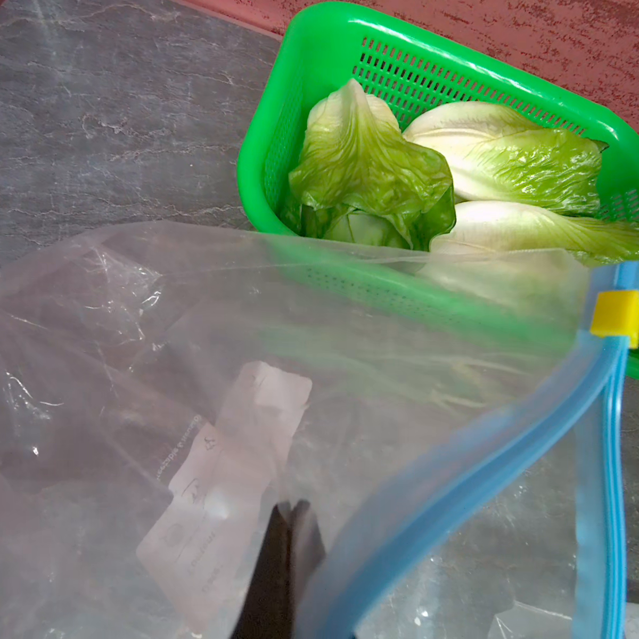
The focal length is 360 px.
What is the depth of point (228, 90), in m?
0.398
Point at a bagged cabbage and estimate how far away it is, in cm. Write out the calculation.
Pixel: (371, 185)
Endpoints: (301, 153), (452, 178)
Span in the image = sqrt((452 - 301)^2 + (178 - 153)^2) = 153 px
Physical span: about 11.5 cm
Distance from the camera = focal length * physical span / span in the image = 360 * 11.5 / 153 = 27.1 cm
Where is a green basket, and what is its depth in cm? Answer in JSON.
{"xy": [421, 72], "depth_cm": 35.5}
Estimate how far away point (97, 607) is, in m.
0.221
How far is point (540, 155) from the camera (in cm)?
30.5
